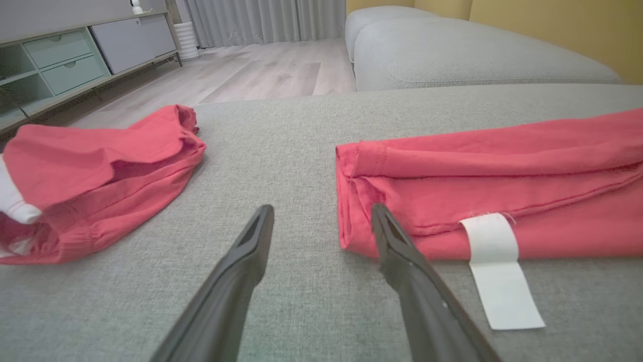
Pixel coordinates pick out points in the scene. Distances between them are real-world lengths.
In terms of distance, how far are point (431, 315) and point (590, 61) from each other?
2.801 feet

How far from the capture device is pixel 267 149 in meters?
0.243

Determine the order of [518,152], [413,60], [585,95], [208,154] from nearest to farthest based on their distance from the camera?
[518,152], [208,154], [585,95], [413,60]

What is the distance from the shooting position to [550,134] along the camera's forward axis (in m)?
0.191

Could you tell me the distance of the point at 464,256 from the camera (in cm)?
13.7

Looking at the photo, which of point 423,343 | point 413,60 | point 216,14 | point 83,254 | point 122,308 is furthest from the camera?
point 216,14

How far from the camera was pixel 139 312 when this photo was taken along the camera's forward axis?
0.437 ft

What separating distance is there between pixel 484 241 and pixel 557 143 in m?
0.126

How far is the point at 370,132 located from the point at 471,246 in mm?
147

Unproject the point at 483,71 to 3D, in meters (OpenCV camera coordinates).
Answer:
(0.352, -0.263, 0.523)

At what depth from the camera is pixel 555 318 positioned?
113mm

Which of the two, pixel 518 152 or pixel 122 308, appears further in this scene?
pixel 518 152

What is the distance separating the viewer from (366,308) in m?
0.125

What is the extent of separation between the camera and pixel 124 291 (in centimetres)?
14.3

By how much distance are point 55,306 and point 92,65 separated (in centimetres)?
215.1

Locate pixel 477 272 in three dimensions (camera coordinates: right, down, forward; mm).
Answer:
(85, 44, 132)

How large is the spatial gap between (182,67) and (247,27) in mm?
1261

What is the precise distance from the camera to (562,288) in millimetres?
122

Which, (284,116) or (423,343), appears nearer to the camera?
(423,343)

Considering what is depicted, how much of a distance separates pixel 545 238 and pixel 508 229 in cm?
2.1

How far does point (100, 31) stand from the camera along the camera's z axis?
157.1cm

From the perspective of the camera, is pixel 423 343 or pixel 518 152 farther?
pixel 518 152

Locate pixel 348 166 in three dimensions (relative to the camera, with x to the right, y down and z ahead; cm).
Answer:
(2.1, -2.0, 19.1)
